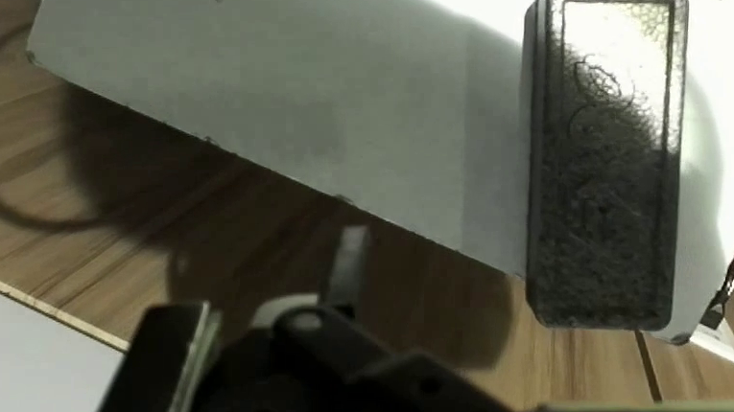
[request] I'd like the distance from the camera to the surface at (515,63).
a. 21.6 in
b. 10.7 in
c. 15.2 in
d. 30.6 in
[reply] b
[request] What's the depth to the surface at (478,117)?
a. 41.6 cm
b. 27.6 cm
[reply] b
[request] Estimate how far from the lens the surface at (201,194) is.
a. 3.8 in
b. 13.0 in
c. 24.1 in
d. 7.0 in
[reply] c
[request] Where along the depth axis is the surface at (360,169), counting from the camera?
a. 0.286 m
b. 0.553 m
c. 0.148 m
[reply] a
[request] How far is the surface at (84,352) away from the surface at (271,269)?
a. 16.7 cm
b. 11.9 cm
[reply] a
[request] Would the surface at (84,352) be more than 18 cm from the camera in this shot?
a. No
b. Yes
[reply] b
